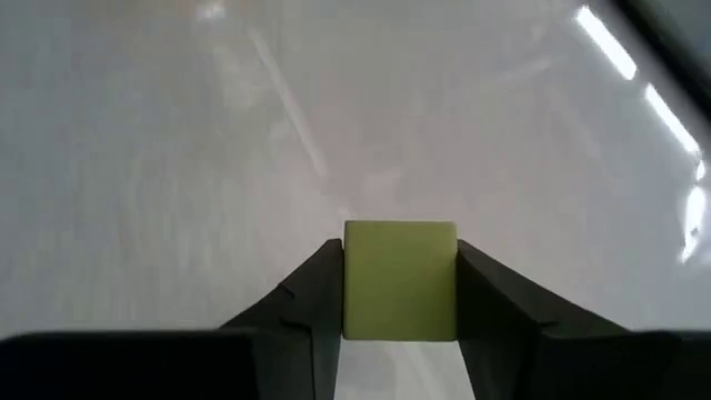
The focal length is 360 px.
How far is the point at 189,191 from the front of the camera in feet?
0.677

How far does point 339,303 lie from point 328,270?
0.015 meters

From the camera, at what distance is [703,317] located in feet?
0.805

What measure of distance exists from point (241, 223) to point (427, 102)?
0.153 m

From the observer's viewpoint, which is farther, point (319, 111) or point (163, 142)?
point (319, 111)

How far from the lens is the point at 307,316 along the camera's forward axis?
0.206 feet

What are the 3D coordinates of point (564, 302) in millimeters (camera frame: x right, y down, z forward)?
(40, 20, 68)

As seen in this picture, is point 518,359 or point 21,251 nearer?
point 518,359

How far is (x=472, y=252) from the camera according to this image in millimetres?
96

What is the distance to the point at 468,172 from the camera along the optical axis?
24.7 centimetres

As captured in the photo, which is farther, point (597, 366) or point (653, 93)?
point (653, 93)

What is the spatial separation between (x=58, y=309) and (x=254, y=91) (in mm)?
160

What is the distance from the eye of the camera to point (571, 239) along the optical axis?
246mm

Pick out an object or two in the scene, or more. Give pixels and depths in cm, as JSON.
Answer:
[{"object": "yellow-green block", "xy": [401, 277], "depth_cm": 9.2}]

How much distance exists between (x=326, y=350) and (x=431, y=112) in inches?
8.36

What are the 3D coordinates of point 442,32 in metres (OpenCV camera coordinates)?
(0.070, -0.131, 0.284)

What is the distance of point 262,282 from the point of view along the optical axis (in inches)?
7.82

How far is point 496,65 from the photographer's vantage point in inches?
11.16
